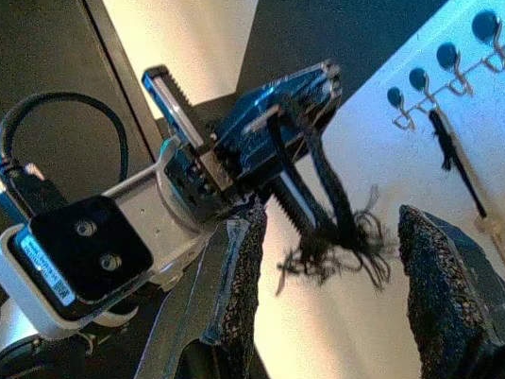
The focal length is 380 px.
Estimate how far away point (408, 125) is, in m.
0.360
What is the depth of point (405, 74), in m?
0.344
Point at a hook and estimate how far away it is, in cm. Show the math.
Location: (448, 55)
Edge pixels: (444, 43), (462, 95)
Size in the image = sqrt((462 - 444)^2 + (95 - 43)^2) = 55 px
Physical size: about 4.3 cm
Distance = focal length * physical size / size in the image = 380 * 4.3 / 55 = 29.7 cm
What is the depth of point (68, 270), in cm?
14.4
